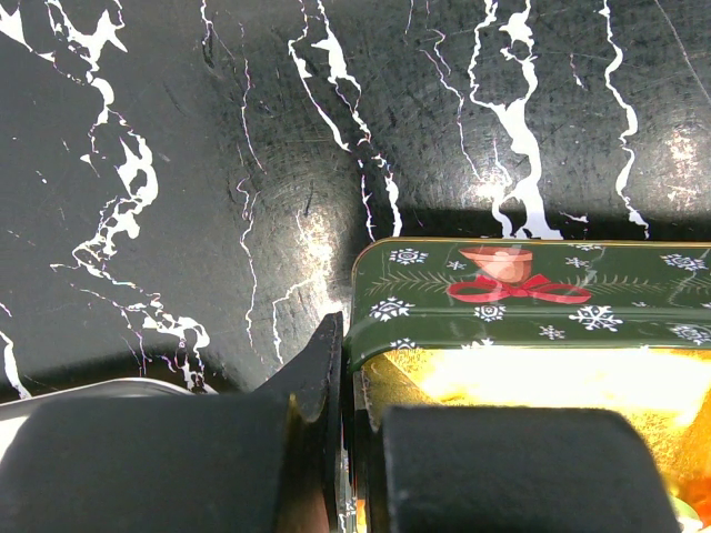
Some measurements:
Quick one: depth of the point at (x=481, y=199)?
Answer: 6.7 inches
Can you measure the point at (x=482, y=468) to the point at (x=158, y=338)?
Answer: 7.6 inches
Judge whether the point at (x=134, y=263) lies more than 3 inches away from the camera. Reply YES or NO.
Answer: YES
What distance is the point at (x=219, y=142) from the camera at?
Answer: 6.7 inches
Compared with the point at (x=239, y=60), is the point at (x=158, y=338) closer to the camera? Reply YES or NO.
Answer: NO
